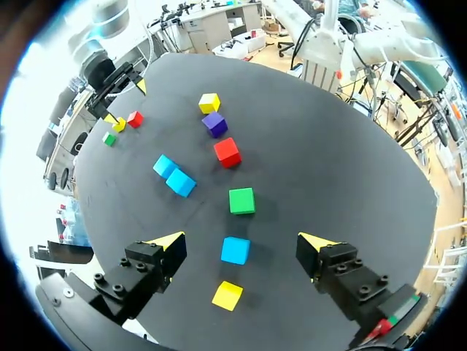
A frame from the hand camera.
Tell me if the green cube @ (241, 201) is wider than 44 mm. Answer yes or no.
no

The blue cube @ (235, 251) to the yellow cube @ (227, 296), how far, in mm?
66 mm

Tell me how far into the scene the blue cube @ (235, 251) sits, measured from the camera. Report lengths in mm.
175 mm

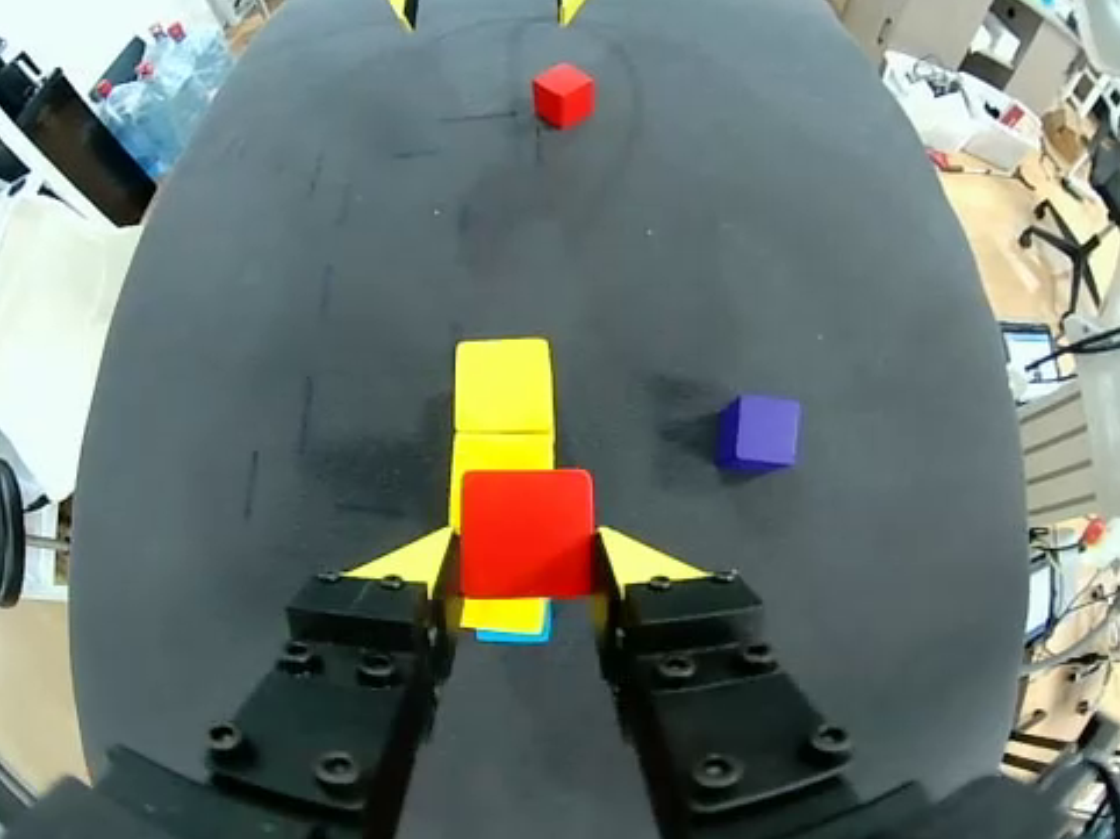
Tell me if the red cube @ (530, 531) is wider than 50 mm. Answer yes or no.
no

The yellow cubes @ (507, 391) to the purple cube @ (763, 433), how far, in mm?
122 mm

Tell me how far into the scene the yellow cubes sits, measured from the camera. Report lengths in mm.
153 mm

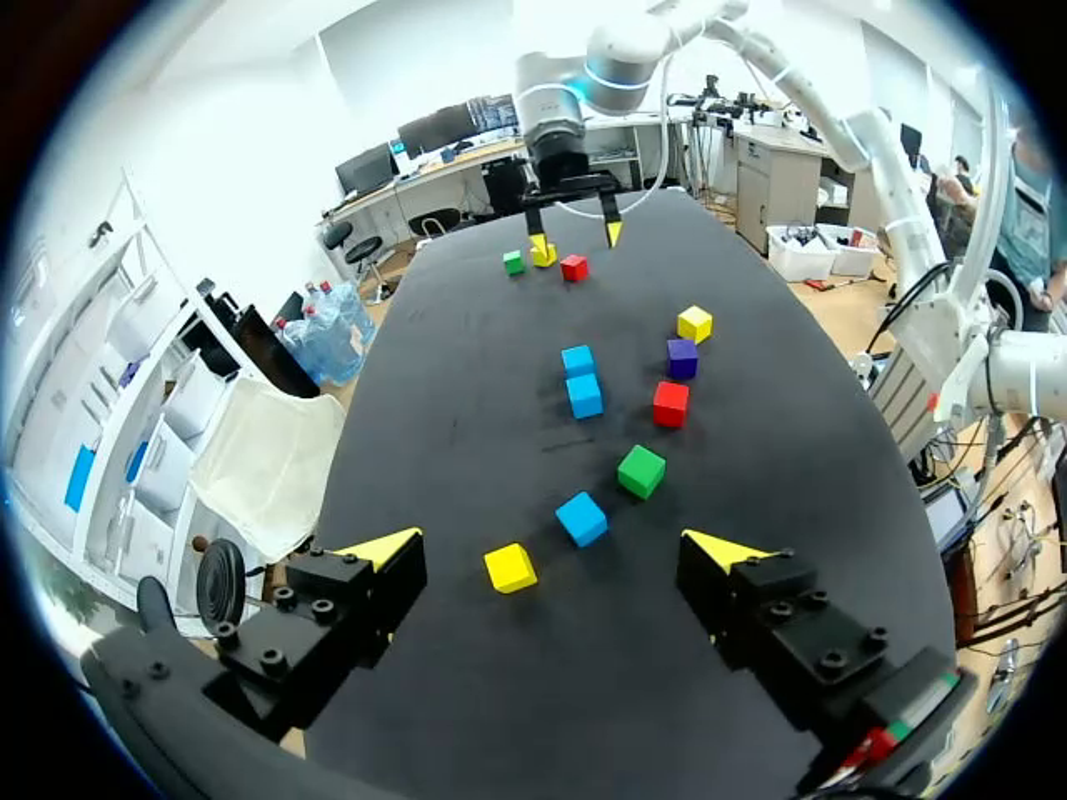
The yellow cube @ (512, 569) to the blue cube @ (582, 519), how far, in mm?
68 mm

Tell me how far into the scene the yellow cube @ (512, 569) sits, measured from the camera. Report lengths in mm.
251 mm

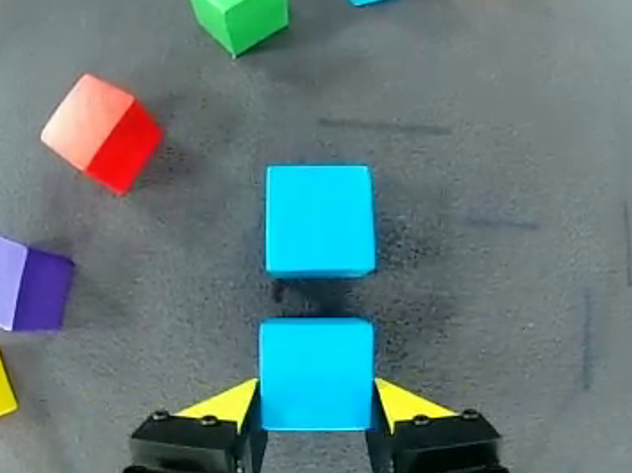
Tell me how far into the scene the blue cube sits, measured from the camera. Report lengths in mm.
94 mm

